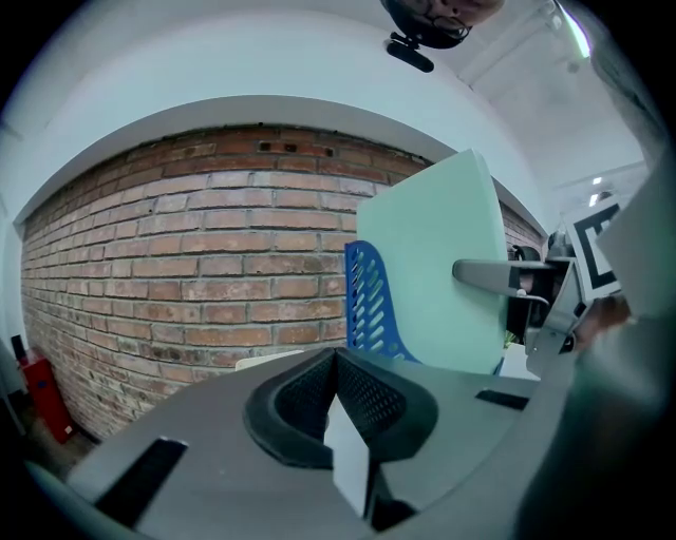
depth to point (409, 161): 50.4 centimetres
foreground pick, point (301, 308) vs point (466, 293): point (466, 293)
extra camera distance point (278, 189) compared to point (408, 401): 33.0 centimetres
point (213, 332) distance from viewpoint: 32.0 centimetres
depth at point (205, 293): 32.0 centimetres
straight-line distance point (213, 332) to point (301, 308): 23.0 centimetres
